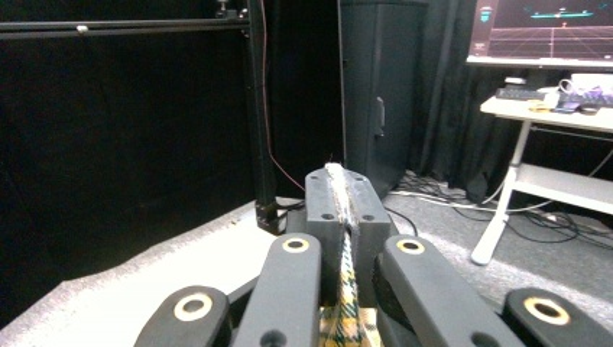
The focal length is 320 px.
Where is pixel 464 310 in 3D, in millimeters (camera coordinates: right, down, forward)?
(27, 23, 53)

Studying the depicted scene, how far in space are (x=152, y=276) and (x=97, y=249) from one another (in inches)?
9.79

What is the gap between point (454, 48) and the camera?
1730 millimetres

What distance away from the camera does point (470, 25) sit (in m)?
1.628

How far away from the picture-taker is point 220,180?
63.56 inches

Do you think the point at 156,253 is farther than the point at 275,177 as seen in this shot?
No

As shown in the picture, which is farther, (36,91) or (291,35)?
(291,35)

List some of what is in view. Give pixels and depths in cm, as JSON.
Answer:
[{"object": "monitor", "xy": [542, 28], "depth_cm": 129.3}, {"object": "dark cabinet", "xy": [375, 87], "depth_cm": 141.3}]

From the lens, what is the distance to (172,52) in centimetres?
124.5

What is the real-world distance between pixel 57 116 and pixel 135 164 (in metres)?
0.312

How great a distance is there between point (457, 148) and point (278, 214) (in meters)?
1.172

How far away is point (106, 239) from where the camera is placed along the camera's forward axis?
51.48 inches

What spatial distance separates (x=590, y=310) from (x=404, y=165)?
3.706 ft

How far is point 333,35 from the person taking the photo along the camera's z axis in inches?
50.52

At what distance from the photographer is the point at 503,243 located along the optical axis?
1.558 metres

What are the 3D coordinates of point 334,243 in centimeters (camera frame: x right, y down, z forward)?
(0.7, 1.8, 7.9)

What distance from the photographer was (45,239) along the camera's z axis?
115.1cm

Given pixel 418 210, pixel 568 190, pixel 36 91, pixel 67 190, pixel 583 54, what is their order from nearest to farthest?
pixel 36 91, pixel 67 190, pixel 583 54, pixel 568 190, pixel 418 210
